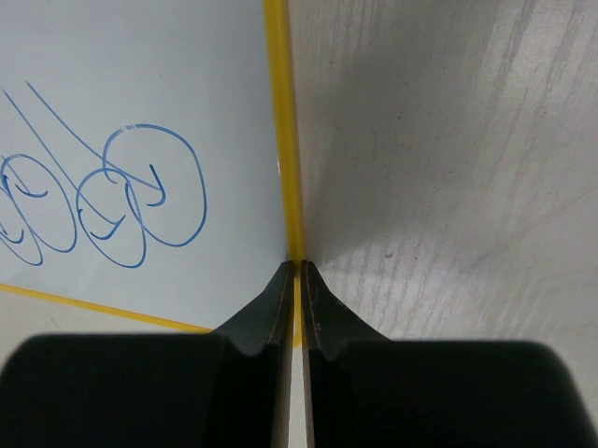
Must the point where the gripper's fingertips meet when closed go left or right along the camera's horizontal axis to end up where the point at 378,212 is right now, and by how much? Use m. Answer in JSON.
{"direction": "right", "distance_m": 0.029}

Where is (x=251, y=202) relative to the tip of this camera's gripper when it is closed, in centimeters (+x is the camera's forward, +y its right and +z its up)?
(-0.7, -1.7, 2.8)

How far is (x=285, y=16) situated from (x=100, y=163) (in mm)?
102

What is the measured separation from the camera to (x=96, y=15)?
120mm

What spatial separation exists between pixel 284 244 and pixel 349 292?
0.114 feet

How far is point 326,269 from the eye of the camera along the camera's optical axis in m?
0.15

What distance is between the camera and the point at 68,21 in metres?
0.12

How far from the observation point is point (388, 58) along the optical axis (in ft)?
0.34

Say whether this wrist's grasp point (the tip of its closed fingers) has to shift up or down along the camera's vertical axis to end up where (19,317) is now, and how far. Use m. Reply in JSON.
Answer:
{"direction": "down", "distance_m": 0.048}

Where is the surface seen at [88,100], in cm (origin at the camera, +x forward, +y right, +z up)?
(13.9, -8.1, 4.9)

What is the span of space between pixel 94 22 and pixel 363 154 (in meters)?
0.10

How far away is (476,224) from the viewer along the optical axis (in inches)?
4.78

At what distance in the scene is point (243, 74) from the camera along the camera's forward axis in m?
0.12

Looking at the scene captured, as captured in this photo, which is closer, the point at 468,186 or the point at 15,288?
the point at 468,186

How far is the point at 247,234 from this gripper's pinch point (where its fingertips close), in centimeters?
2.6

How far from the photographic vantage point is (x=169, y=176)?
14.8 cm

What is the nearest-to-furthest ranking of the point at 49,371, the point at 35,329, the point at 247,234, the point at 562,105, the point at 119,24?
1. the point at 49,371
2. the point at 562,105
3. the point at 119,24
4. the point at 247,234
5. the point at 35,329

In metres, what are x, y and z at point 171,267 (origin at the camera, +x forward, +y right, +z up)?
(0.179, -0.063, -0.019)

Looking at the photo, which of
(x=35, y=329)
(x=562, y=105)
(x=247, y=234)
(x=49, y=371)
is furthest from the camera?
(x=35, y=329)

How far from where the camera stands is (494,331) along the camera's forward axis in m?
0.14

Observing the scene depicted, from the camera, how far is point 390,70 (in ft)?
0.34

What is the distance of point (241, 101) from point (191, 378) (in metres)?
0.10

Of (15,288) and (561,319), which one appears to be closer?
(561,319)

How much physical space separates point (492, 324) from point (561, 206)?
54mm

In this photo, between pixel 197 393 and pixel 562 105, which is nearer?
pixel 197 393

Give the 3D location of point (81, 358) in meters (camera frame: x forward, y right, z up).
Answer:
(0.034, -0.020, -0.012)

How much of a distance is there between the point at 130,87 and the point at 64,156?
0.06m
